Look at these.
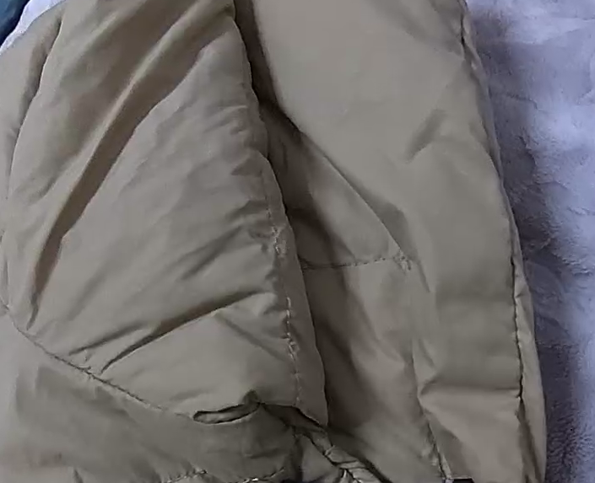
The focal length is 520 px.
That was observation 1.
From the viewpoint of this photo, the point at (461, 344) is one hundred eleven millimetres away.
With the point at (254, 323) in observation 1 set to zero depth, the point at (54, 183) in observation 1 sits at twenty-six millimetres.
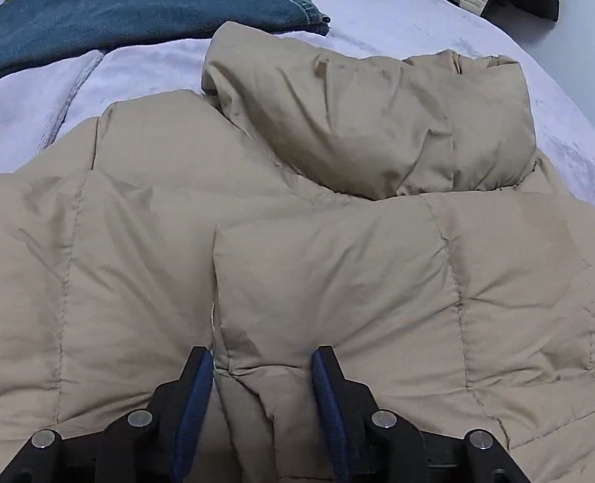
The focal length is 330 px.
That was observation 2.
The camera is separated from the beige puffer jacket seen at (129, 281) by one hundred three millimetres.
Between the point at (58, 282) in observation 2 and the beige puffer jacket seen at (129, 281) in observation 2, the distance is twenty-eight millimetres.
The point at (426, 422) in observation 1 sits one hundred sixteen millimetres from the camera.
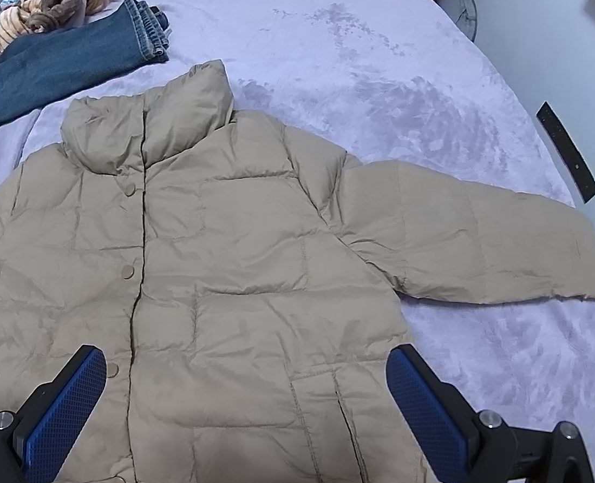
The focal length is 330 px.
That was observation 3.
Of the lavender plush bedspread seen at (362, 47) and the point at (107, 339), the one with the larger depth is the lavender plush bedspread seen at (362, 47).
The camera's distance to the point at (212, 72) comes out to three hundred forty-eight millimetres.
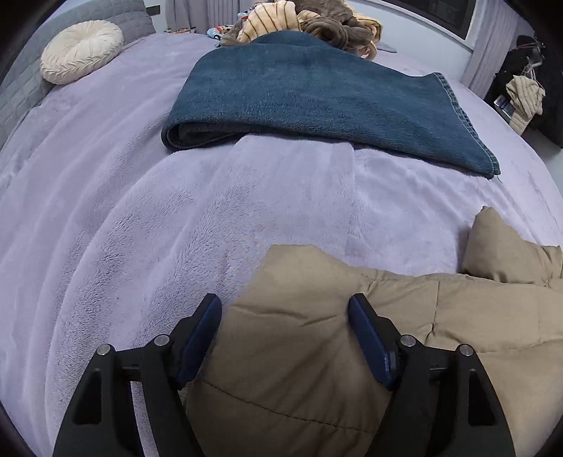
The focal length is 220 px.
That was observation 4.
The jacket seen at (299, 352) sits ninety-one millimetres from the camera.
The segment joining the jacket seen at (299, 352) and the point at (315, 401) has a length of twenty-six millimetres.
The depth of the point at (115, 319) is eighty-nine millimetres.
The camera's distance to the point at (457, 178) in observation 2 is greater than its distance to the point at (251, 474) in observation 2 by ninety millimetres.
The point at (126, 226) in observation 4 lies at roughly one hundred fifteen millimetres from the camera.
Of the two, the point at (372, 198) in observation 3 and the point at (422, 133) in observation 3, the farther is the point at (422, 133) in observation 3.
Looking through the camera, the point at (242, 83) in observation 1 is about one hundred forty-five millimetres away.
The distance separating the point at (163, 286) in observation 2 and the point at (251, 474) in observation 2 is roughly seventy millimetres.
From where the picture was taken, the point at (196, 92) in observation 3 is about three hundred forty-four millimetres away.
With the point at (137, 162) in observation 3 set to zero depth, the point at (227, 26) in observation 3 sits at two hundred ten millimetres.
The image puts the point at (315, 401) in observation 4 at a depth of seventy-nine millimetres.
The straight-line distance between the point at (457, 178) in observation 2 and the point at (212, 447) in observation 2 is one hundred seventy-eight millimetres.
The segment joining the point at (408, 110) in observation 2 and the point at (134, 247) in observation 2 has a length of one hundred fifty-eight millimetres.
